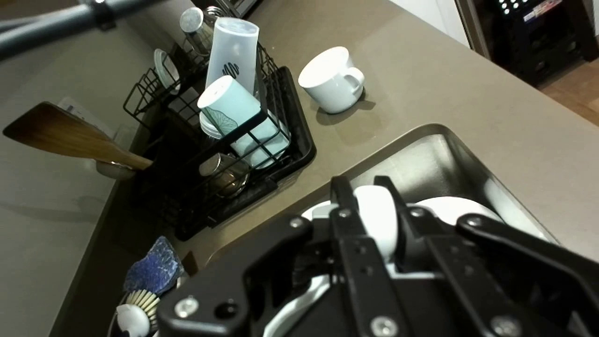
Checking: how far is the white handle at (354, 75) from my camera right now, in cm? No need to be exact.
Maybe 51 cm.

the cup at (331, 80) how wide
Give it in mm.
Something like 100 mm.

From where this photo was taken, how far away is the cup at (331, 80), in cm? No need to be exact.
Looks like 51 cm.

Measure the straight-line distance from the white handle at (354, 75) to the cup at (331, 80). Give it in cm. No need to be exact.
Just about 3 cm.

